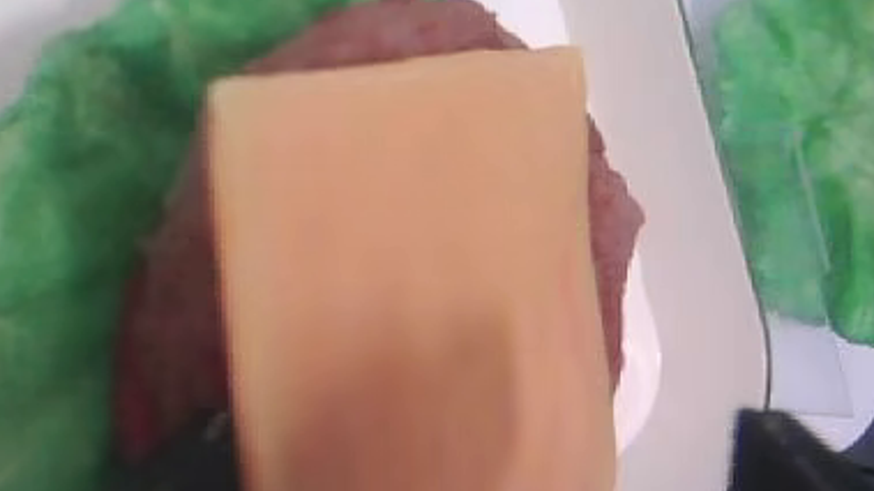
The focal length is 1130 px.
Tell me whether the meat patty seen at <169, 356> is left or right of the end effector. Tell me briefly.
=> I'd say left.
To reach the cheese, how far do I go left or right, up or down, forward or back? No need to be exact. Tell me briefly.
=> 8 mm to the left, 7 mm up and 5 mm forward, relative to the hand.
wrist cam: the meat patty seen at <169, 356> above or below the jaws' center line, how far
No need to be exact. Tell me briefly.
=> 4 mm up relative to the gripper axis.
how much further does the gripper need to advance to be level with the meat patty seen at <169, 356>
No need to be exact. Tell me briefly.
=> 14 mm from the fingertips.
